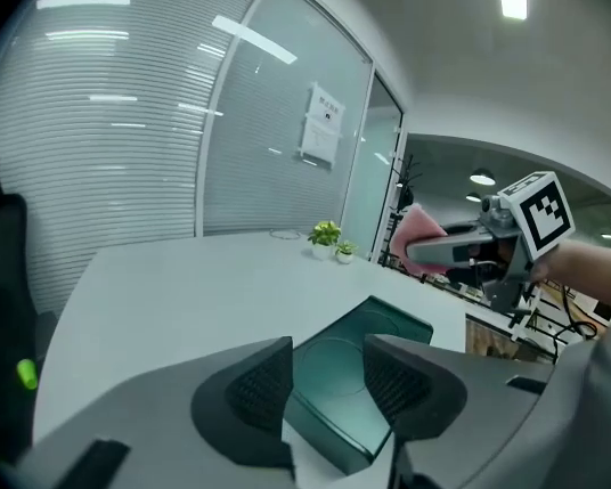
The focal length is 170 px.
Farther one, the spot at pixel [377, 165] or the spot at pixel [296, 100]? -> spot at pixel [377, 165]
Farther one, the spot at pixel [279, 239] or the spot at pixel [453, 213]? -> spot at pixel [453, 213]
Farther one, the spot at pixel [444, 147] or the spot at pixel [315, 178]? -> spot at pixel [444, 147]
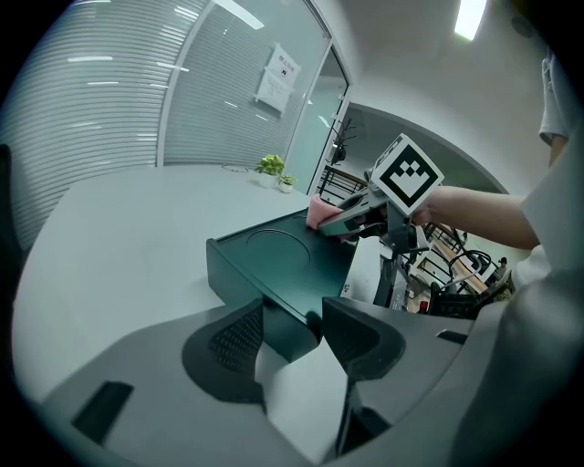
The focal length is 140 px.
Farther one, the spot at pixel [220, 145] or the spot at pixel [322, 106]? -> spot at pixel [322, 106]
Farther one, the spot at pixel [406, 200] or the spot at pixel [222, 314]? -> spot at pixel [406, 200]
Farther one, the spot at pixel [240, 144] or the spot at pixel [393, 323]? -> spot at pixel [240, 144]
